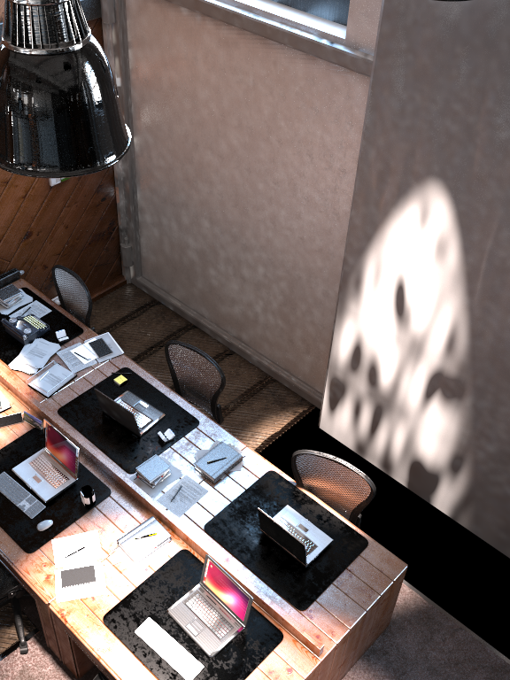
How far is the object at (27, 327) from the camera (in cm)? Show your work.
Endpoints: (6, 331), (48, 326)
Physical size ≈ 34.3 cm
Size in the image = √((48 - 6)² + (331 - 326)²) = 42 px
Focal length ≈ 790 px
Distance = focal length · physical size / size in the image = 790 · 34.3 / 42 = 645.2 cm
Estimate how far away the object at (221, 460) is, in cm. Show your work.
Endpoints: (203, 476), (234, 447)
Physical size ≈ 29.9 cm
Size in the image = √((234 - 203)² + (476 - 447)²) = 42 px
Distance = focal length · physical size / size in the image = 790 · 29.9 / 42 = 562.4 cm
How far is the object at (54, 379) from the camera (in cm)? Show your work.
Endpoints: (28, 384), (75, 373)
Physical size ≈ 37.3 cm
Size in the image = √((75 - 28)² + (384 - 373)²) = 48 px
Distance = focal length · physical size / size in the image = 790 · 37.3 / 48 = 613.9 cm
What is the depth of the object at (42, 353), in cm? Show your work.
Endpoints: (48, 340), (27, 363)
Physical size ≈ 24.7 cm
Size in the image = √((48 - 27)² + (363 - 340)²) = 31 px
Distance = focal length · physical size / size in the image = 790 · 24.7 / 31 = 629.5 cm
